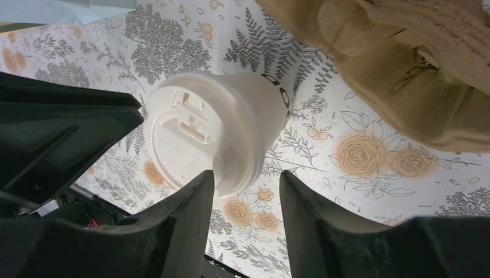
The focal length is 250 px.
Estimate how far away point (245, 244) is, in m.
0.34
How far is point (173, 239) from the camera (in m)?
0.07
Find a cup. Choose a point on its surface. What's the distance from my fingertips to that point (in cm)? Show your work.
Where the fingertips would meet: at (246, 172), depth ≈ 14.9 cm
Cup: at (216, 116), depth ≈ 13.7 cm
Ahead = object depth − fingertip depth = 13.7 − 14.9 = -1.2 cm
Right of the fingertips ≈ -1.6 cm
Down from the fingertips ≈ -3.2 cm
Distance = √(ahead² + right² + down²) = √((-1.2)² + (-1.6)² + (-3.2)²) = 3.8 cm
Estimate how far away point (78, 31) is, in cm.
34.6
